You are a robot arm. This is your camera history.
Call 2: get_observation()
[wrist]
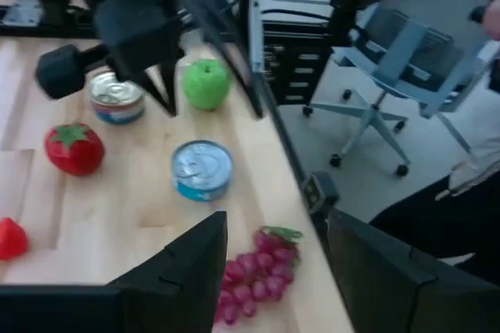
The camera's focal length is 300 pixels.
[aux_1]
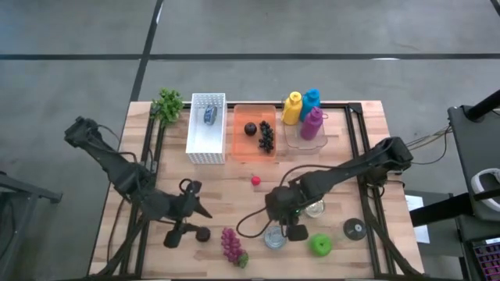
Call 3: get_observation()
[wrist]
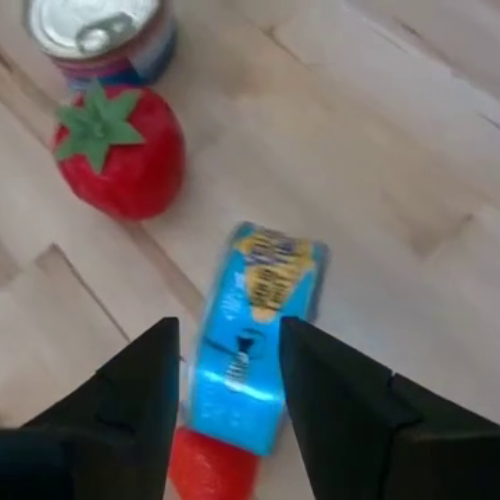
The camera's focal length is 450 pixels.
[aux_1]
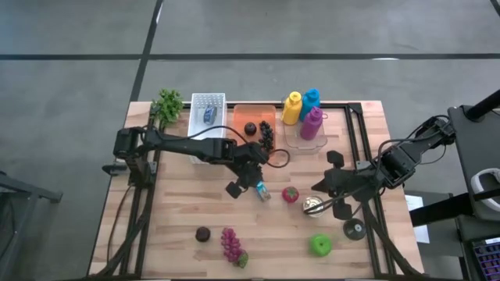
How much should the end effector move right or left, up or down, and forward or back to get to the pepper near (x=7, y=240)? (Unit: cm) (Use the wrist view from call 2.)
The hand-frame displacement from the fingertips to the pepper near (x=7, y=240) is 26.5 cm left, 11.8 cm down and 16.6 cm forward.
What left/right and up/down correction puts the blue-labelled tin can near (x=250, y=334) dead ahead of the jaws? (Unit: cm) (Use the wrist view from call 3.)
The gripper is lined up with the blue-labelled tin can near (x=250, y=334) once it moves 0.8 cm right and 1.5 cm down.
